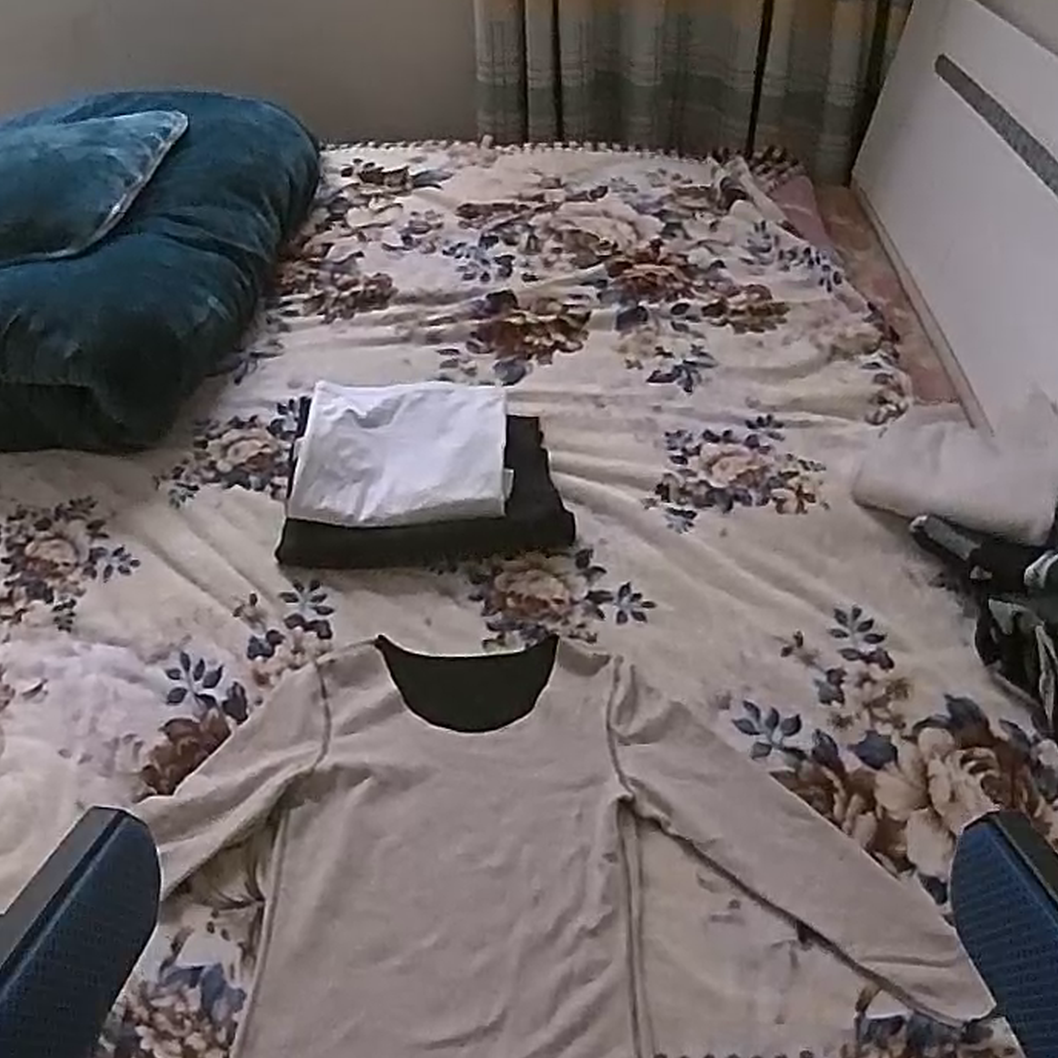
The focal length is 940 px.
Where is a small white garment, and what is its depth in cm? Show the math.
Pixel: (412, 452)
Opposite edges: (297, 454), (503, 454)
Apparent span = 503 - 297 = 206 px
Physical span: about 25.1 cm
Depth = focal length * physical span / apparent span = 940 * 25.1 / 206 = 114.5 cm
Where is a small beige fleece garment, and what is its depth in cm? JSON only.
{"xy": [448, 960], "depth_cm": 75.1}
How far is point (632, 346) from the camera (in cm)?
136.0
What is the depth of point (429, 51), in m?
1.89
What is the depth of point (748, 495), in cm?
114.8
